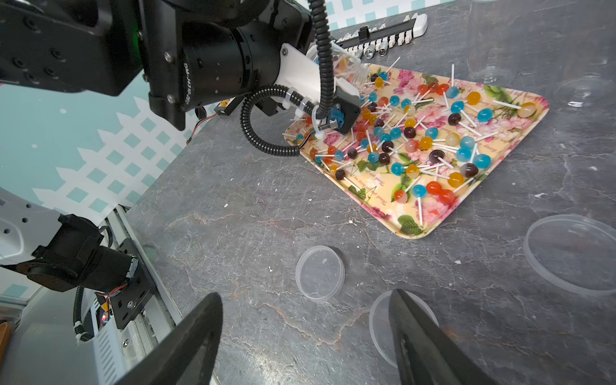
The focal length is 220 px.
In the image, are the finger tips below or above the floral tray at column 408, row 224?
below
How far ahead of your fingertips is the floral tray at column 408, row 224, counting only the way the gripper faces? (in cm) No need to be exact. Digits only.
13
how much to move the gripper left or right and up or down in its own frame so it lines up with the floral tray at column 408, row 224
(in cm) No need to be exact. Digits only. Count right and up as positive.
(11, -5)
